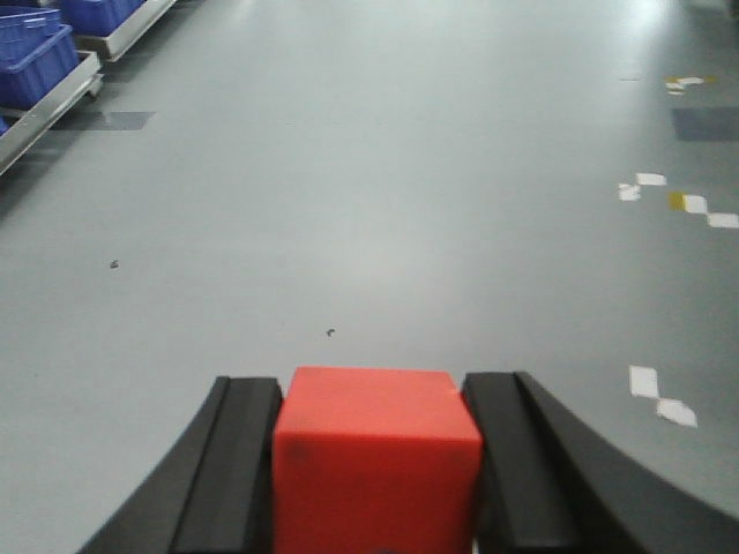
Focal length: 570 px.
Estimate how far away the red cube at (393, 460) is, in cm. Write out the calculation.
Physical span ≈ 3.6 cm
Edge pixels: (273, 460), (480, 460)
Span in pixels = 480 - 273 = 207 px
Distance = focal length · physical span / span in pixels = 570 · 3.6 / 207 = 9.9 cm
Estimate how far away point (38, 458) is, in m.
1.20
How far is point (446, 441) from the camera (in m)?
0.10
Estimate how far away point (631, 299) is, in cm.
138.9
